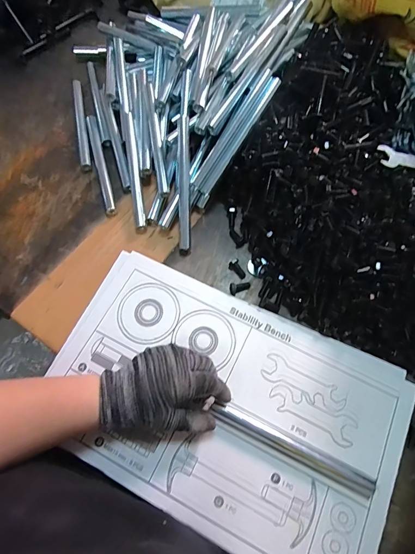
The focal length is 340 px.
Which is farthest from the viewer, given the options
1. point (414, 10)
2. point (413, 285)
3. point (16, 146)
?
point (16, 146)

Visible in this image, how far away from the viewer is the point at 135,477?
0.343m

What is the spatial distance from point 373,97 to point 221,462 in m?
0.464

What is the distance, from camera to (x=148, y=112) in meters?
0.499

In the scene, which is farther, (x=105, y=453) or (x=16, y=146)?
(x=16, y=146)

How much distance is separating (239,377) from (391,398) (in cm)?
16.8

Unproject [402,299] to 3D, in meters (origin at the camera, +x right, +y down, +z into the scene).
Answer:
(0.219, 0.025, 0.386)

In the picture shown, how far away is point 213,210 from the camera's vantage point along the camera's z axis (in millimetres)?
476

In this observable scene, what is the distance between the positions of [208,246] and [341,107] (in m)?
0.241

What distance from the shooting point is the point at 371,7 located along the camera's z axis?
1.502 ft

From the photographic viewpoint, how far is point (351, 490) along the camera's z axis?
0.339 meters

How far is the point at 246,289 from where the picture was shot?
42.9 centimetres

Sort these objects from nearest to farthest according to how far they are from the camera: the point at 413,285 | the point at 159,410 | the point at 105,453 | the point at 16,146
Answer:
the point at 159,410 < the point at 105,453 < the point at 413,285 < the point at 16,146

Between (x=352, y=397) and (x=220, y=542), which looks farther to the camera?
(x=352, y=397)

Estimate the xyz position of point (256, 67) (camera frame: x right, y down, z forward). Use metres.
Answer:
(0.066, -0.282, 0.461)

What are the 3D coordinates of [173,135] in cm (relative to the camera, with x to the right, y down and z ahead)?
(-4.7, -19.6, 47.4)

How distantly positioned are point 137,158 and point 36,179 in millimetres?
152

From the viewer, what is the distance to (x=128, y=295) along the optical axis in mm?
419

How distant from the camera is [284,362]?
0.390 m

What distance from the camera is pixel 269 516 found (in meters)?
0.330

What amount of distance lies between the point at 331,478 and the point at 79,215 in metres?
0.440

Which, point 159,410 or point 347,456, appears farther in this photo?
point 347,456

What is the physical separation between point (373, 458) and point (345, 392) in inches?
2.64
